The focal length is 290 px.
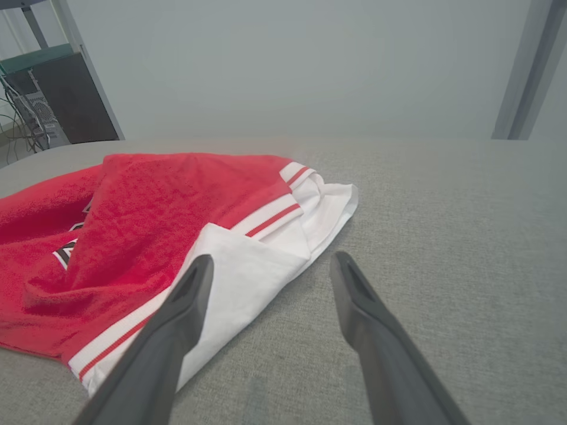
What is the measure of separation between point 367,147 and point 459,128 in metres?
0.40

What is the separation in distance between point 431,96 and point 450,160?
14.87 inches

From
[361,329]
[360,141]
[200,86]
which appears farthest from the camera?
[200,86]

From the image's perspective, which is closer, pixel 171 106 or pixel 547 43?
pixel 547 43

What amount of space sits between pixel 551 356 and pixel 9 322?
301mm

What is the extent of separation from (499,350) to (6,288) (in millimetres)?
303

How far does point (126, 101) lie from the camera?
0.81m

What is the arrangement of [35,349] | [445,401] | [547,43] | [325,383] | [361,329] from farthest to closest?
[547,43]
[35,349]
[325,383]
[361,329]
[445,401]

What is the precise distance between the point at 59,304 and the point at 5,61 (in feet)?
4.50

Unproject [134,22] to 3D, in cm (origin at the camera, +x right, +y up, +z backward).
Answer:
(-34.5, 44.2, -68.0)

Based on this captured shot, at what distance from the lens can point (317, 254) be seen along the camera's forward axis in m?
0.19

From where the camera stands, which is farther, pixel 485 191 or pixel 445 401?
pixel 485 191

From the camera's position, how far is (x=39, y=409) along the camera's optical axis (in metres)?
0.14

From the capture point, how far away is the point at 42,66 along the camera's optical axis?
1174mm

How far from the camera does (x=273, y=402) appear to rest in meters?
0.13

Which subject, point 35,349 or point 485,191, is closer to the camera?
point 35,349

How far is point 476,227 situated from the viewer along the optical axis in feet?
0.69

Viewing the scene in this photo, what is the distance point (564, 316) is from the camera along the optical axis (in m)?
0.15

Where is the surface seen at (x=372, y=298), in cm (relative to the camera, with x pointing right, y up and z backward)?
(2.5, -2.5, -8.3)

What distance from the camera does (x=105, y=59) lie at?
2.478ft

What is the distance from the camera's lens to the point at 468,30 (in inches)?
21.07

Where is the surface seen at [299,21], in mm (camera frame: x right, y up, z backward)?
(29, 373, -596)

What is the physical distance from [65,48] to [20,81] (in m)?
0.32
